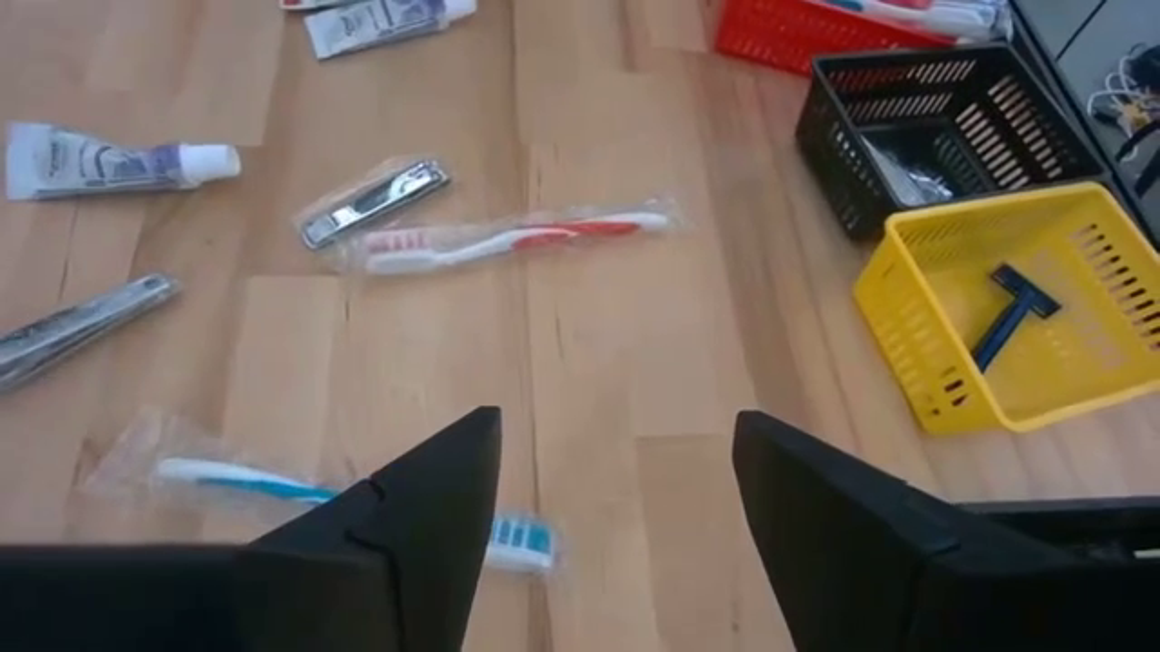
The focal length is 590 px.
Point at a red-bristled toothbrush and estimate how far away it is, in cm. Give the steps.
Position in the image: (401, 252)
Opposite edges: (365, 254), (669, 227)
Apparent size = sqrt((669 - 365)**2 + (254 - 227)**2) = 305 px
Real size ~ 16.1 cm
Depth = focal length * real size / apparent size = 590 * 16.1 / 305 = 31.1 cm
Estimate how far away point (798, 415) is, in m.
0.295
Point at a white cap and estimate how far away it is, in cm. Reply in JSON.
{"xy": [211, 162], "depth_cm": 28.1}
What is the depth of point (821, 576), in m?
0.079
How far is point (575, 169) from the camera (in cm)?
33.9
